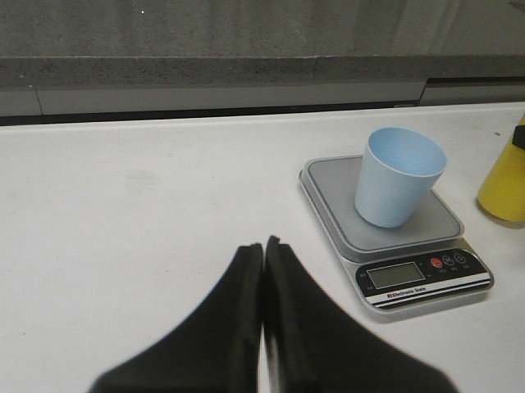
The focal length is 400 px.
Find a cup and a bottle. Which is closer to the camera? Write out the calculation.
Cup: pixel (404, 163), depth ≈ 42.1 cm
Bottle: pixel (502, 191), depth ≈ 47.5 cm
Compare the depths: 42.1 < 47.5
Answer: cup
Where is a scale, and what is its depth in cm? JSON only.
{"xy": [420, 264], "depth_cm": 40.5}
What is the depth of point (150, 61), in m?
0.520
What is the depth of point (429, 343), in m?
0.364
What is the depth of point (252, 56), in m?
0.553
